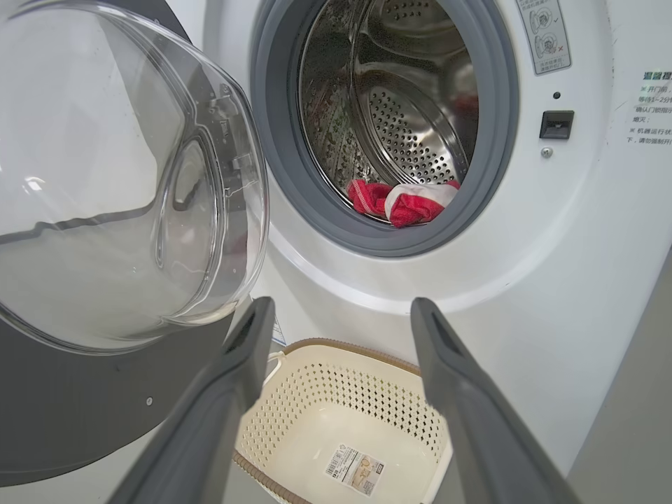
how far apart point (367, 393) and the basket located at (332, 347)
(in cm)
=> Approx. 9.8 cm
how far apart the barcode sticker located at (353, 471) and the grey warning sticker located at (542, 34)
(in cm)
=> Approx. 56.7 cm
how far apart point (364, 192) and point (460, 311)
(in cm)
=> Approx. 22.4 cm
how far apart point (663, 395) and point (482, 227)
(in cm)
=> Approx. 50.2 cm
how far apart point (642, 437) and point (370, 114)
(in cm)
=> Approx. 75.6 cm
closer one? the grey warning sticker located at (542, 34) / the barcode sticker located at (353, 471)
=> The grey warning sticker
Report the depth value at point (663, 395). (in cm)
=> Approx. 53.9 cm
